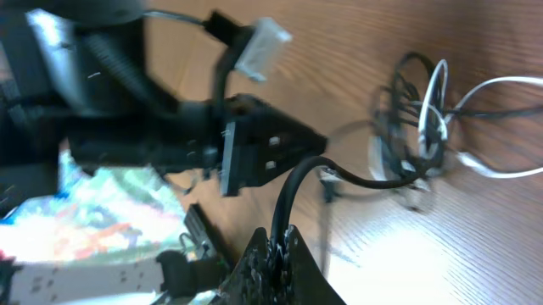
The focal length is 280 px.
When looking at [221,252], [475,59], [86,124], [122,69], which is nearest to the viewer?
[122,69]

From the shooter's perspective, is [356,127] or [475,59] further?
[356,127]

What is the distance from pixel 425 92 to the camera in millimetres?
334

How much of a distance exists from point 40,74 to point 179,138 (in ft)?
0.28

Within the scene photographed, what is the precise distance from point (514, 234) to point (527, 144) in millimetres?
86

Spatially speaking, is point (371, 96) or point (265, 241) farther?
point (371, 96)

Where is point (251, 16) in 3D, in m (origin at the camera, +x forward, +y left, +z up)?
(0.637, 0.040, 0.313)

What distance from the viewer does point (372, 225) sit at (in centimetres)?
36.4

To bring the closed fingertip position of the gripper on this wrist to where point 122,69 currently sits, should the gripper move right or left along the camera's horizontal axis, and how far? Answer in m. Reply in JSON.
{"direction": "left", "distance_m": 0.082}

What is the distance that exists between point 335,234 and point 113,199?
96.2cm

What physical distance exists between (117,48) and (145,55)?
0.059 ft

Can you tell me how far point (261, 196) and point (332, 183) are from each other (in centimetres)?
16.7

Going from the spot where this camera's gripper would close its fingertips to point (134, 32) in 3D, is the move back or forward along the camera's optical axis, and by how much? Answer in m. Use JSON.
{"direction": "forward", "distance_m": 0.051}

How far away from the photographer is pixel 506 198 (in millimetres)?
266

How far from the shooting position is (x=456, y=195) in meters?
0.30

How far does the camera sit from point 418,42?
0.35 meters

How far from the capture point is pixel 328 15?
0.46 meters

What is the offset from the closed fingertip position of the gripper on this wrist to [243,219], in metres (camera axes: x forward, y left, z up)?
(0.476, 0.052, -0.106)

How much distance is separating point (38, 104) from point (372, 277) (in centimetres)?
38.3

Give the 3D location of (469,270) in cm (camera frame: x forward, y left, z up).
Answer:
(28.1, -20.7, -12.4)

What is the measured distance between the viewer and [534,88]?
0.26 meters

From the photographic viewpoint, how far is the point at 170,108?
0.652 ft

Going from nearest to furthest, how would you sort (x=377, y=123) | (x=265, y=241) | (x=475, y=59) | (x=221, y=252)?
(x=265, y=241), (x=475, y=59), (x=377, y=123), (x=221, y=252)

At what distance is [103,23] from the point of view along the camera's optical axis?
133mm

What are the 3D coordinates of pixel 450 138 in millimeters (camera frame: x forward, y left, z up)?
(307, -205, 14)

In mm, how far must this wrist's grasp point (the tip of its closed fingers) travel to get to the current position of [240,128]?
110

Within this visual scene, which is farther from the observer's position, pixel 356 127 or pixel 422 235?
pixel 356 127
